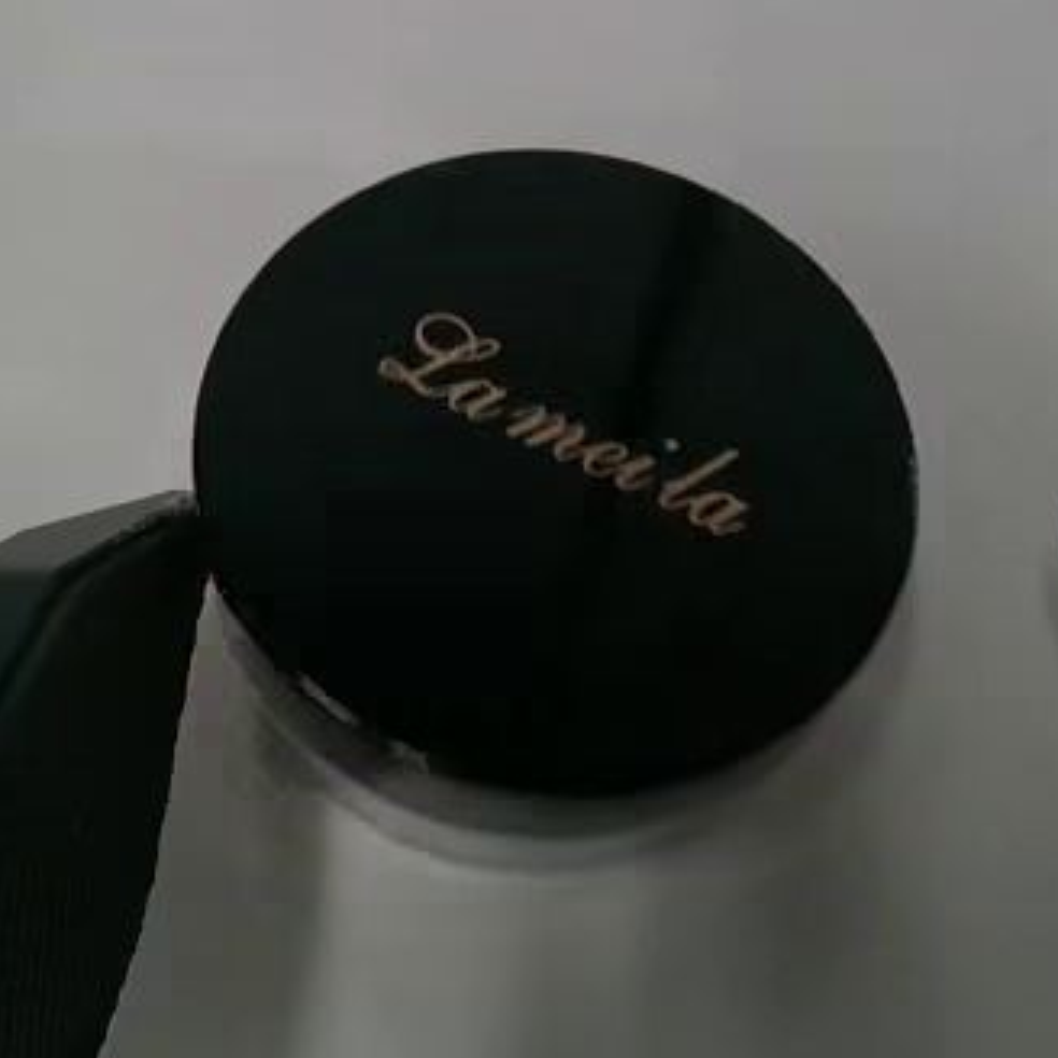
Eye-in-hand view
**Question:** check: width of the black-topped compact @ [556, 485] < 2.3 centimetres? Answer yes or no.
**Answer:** No.

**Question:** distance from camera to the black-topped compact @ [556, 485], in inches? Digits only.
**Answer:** 3.5

